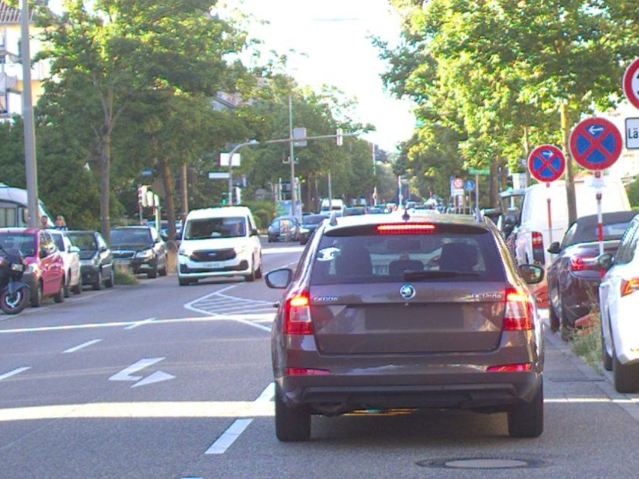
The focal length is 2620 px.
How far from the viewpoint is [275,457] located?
16.0m

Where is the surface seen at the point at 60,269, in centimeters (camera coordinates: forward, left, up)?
(5093, 498, -58)

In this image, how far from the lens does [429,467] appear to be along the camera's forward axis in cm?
1520

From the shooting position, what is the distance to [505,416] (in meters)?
16.8

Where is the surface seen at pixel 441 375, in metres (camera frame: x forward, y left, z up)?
(15.61, -0.73, -0.80)

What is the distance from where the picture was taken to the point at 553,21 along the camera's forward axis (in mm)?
40973

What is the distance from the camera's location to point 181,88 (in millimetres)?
66001

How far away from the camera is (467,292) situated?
15.7 meters

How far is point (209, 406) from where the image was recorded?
2078 centimetres

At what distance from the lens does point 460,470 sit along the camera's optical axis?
14997 millimetres

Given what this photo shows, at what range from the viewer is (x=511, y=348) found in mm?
15734

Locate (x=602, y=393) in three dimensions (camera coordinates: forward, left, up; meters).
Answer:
(21.15, -2.29, -1.24)
